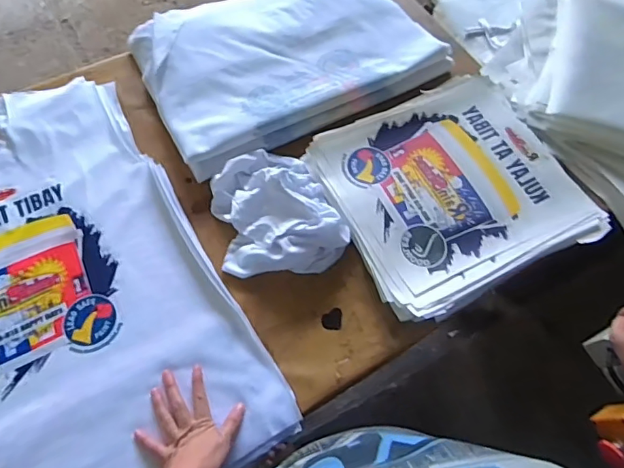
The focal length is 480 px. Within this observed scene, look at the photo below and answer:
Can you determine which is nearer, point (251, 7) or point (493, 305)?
point (251, 7)

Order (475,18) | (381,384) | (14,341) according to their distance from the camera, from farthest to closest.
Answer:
(381,384), (475,18), (14,341)

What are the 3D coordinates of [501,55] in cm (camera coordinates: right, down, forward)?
(40.7, -38.4, 98.3)

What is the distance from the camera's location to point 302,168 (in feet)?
2.689

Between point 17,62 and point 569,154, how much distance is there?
2059mm

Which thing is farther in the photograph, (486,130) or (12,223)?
(486,130)

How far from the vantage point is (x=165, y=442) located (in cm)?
64.8

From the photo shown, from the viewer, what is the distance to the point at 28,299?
0.723 m

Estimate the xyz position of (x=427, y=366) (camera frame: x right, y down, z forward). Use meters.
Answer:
(0.334, 0.376, 1.411)

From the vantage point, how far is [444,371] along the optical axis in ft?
4.622

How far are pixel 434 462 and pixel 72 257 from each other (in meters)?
0.627

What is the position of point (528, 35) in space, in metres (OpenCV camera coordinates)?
(0.462, -0.424, 0.973)

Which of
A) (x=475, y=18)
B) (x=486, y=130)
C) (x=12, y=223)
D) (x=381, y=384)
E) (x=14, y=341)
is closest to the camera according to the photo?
(x=14, y=341)

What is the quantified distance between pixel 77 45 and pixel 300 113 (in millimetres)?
1643

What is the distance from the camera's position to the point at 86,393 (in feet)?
2.176

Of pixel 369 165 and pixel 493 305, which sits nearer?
pixel 369 165

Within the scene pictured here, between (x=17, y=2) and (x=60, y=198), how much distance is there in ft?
6.230

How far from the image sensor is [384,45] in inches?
36.27

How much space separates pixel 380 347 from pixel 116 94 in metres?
0.657

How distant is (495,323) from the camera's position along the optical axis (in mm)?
1417

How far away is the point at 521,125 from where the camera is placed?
2.840 ft

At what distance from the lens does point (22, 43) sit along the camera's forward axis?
1.966 m

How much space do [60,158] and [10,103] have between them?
154 millimetres
